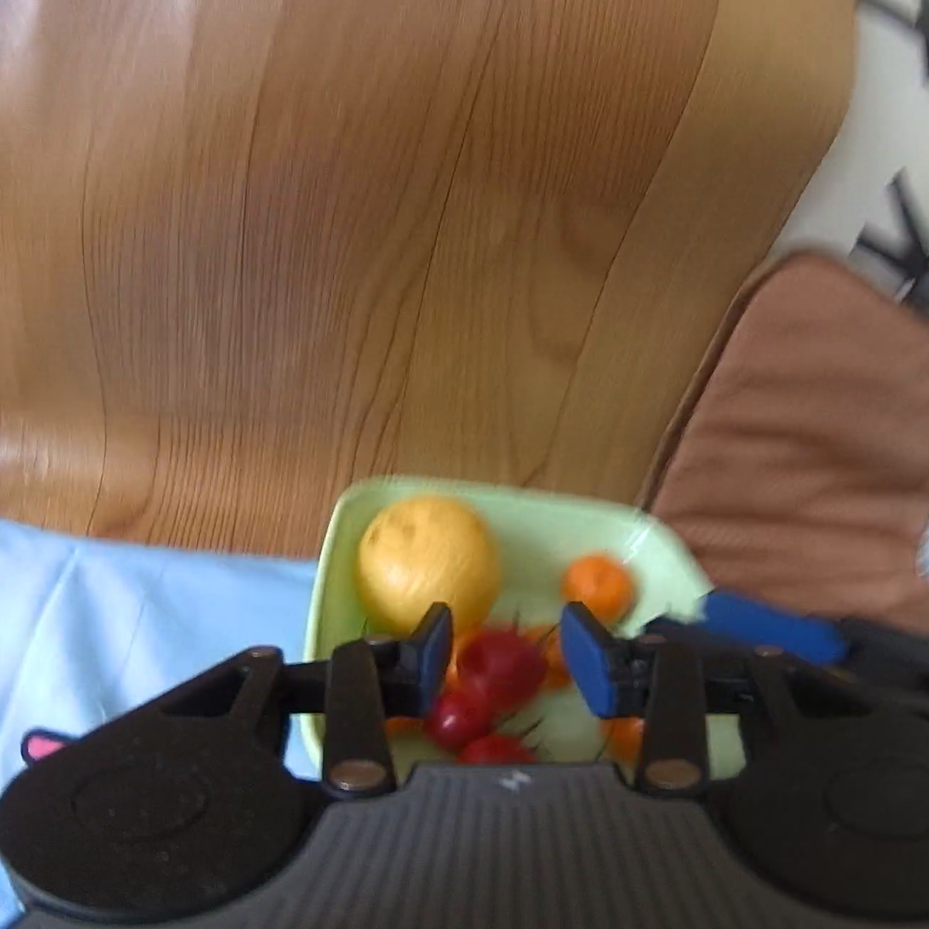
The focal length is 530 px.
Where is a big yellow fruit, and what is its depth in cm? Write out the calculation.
Position in the image: (427, 565)
Endpoints: (354, 564), (501, 566)
Size in pixels = sqrt((501 - 354)**2 + (566 - 564)**2) = 147 px
True size ~ 6.0 cm
Distance = focal length * true size / size in pixels = 530 * 6.0 / 147 = 21.6 cm
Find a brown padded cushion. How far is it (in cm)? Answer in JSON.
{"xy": [824, 465], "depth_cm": 33.4}
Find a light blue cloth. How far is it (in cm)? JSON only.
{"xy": [109, 629], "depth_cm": 17.6}
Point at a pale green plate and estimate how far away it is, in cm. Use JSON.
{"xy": [667, 551], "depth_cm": 26.3}
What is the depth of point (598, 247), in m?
0.233
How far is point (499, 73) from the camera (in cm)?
16.5
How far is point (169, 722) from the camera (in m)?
0.061
